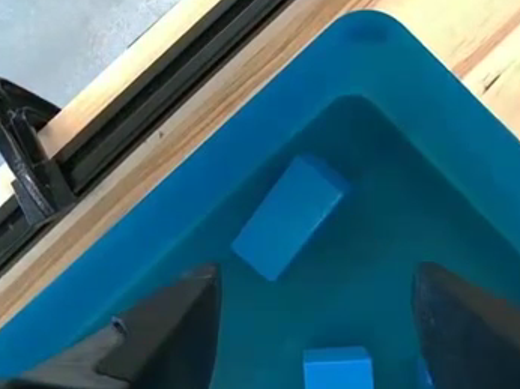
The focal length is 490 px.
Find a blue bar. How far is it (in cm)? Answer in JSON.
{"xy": [289, 220], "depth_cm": 24.1}
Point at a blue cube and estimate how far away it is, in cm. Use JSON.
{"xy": [338, 383], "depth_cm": 21.5}
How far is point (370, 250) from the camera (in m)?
0.255
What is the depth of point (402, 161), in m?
0.257
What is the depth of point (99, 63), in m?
1.179
